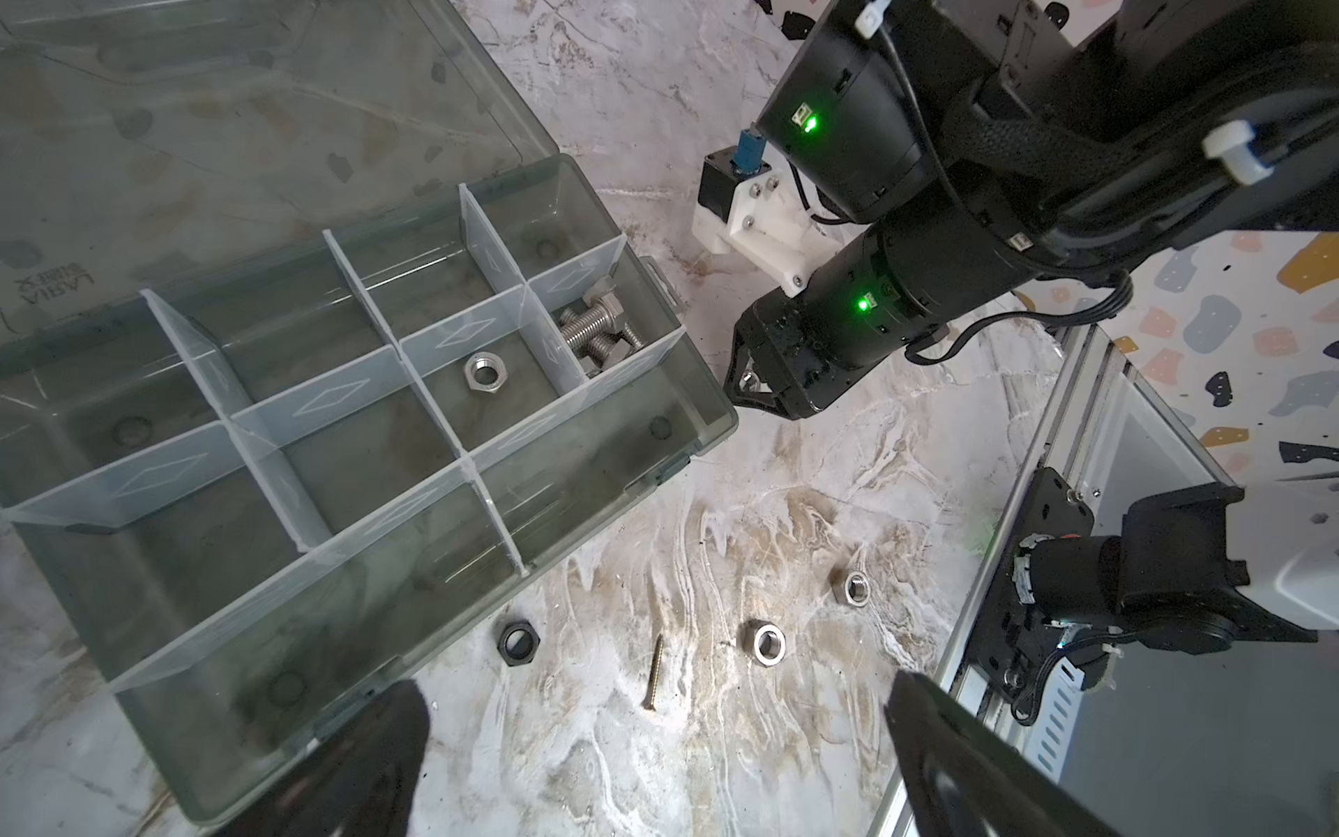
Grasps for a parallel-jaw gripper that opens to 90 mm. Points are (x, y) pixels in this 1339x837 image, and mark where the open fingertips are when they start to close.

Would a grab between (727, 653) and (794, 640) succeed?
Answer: Yes

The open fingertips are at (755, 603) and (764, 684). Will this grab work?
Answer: Yes

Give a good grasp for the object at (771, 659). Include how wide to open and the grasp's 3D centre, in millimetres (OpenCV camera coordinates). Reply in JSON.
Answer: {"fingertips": [[756, 683], [766, 605]], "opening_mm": 46, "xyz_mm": [66, 126, 314]}

